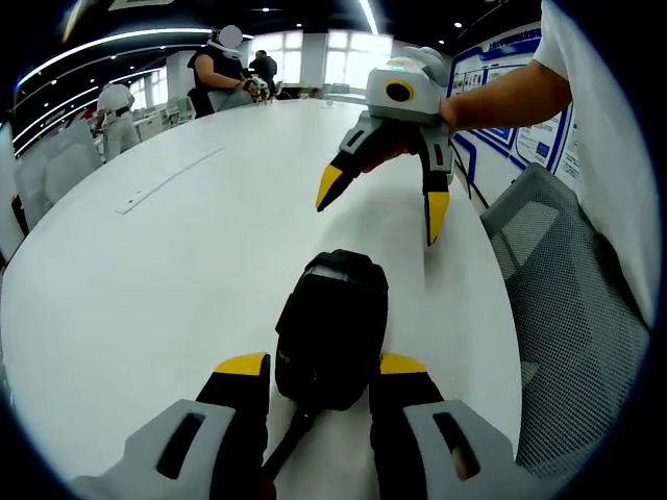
From this vantage point, how far off is the tape measure at pixel <330, 325>? Reply in plain English.
=> About 8.1 cm from the camera.
ok so the table at pixel <224, 229> and pixel <265, 335>, which one is further away from the camera in this shot
Reply in plain English.
=> The table at pixel <224, 229>, by depth.
which one closer to camera, pixel <454, 317> or pixel <161, 336>? Reply in plain English.
=> Pixel <161, 336> is nearer.
Where along the depth axis is pixel <294, 81>, counting from the camera? Reply in plain English.
=> Depth: 431.9 cm.
